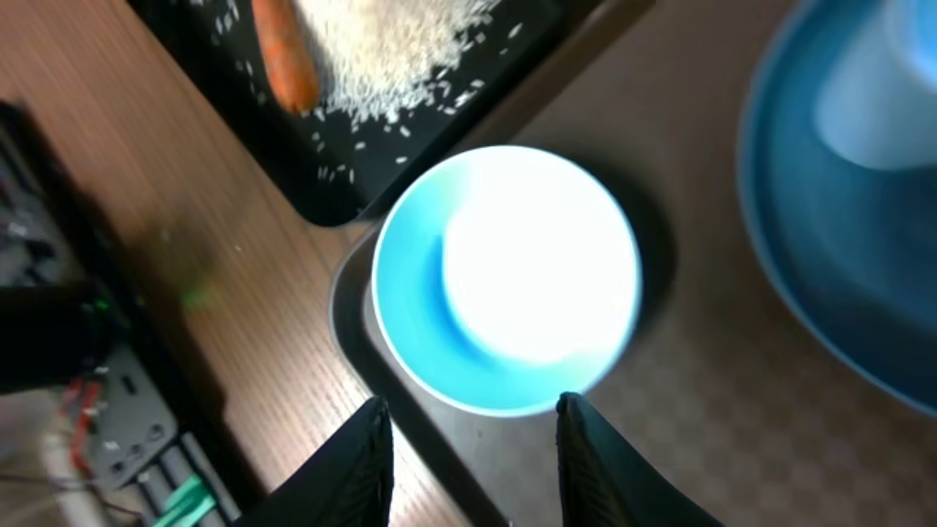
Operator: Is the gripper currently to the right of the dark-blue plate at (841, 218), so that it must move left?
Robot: no
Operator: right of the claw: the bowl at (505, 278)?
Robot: yes
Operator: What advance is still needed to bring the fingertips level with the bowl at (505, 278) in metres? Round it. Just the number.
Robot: 0.16
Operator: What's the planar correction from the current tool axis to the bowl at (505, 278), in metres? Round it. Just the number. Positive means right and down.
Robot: (0.02, 0.04)
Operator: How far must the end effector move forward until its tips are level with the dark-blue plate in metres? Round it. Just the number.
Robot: 0.14
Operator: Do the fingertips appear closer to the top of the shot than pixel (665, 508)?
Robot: yes
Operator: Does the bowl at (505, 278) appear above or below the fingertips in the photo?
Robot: above
